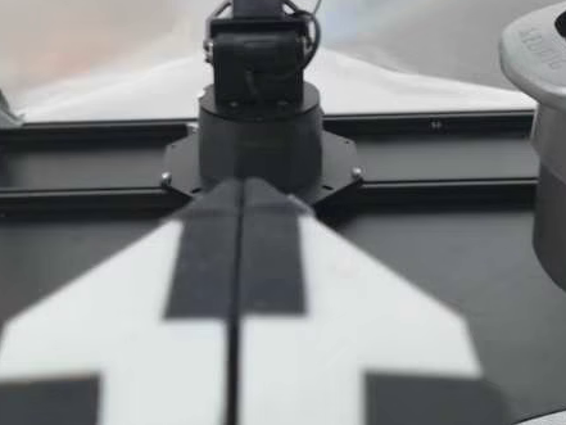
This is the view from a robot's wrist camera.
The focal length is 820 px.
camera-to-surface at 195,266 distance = 85 mm.
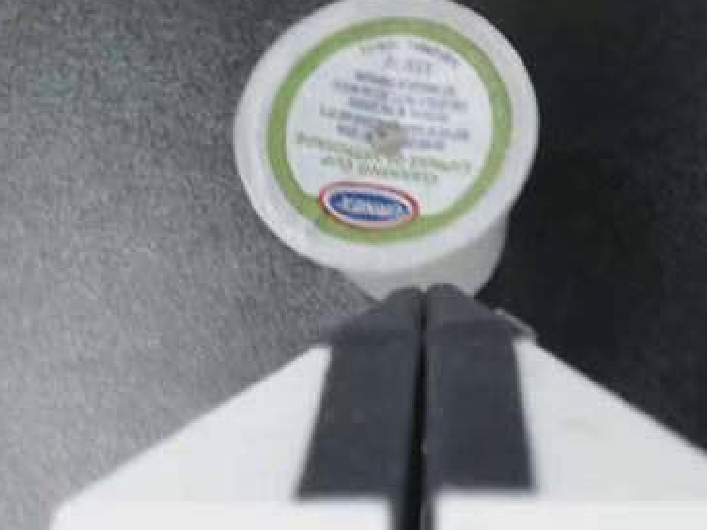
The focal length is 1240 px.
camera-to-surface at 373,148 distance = 203 mm.
